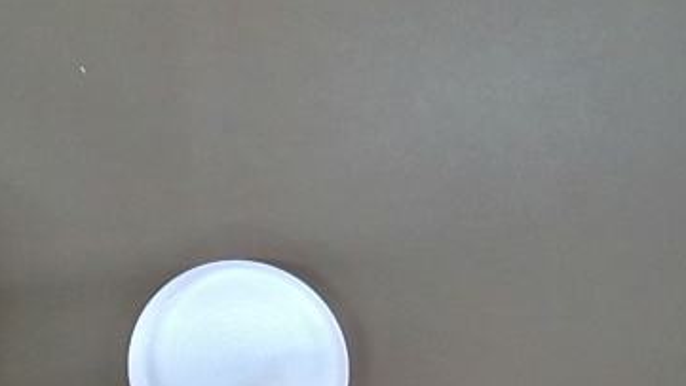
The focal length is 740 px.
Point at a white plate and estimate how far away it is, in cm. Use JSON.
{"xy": [238, 335], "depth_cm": 62.1}
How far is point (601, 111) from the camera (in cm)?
59.0
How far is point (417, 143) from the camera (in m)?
0.60
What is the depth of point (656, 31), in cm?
58.0
